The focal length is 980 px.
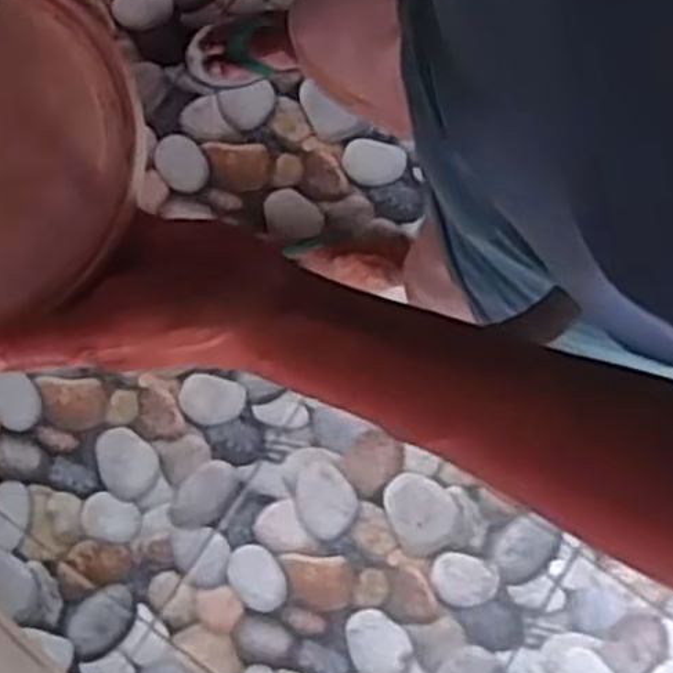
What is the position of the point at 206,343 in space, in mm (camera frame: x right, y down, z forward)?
(-49, 2, 367)

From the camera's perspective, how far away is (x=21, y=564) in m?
1.307

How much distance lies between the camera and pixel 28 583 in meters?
1.309

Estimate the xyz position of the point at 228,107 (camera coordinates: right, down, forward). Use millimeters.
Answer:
(-155, -330, 1373)

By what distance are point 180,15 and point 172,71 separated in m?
0.091

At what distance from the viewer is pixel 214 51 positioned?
128.8 centimetres

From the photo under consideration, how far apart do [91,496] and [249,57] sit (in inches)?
24.75

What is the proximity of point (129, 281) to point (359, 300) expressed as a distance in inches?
3.57

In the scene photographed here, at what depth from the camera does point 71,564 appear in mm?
1323

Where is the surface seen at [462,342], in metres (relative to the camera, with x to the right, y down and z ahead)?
(0.046, 0.000, 0.391)

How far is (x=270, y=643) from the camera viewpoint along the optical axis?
1.355 meters

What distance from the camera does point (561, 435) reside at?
0.379m

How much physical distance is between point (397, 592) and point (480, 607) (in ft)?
0.353

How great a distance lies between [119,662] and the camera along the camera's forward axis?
4.342 feet

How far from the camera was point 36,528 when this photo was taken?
1314 mm

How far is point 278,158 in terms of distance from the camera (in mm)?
1367

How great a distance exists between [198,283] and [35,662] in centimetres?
72.2
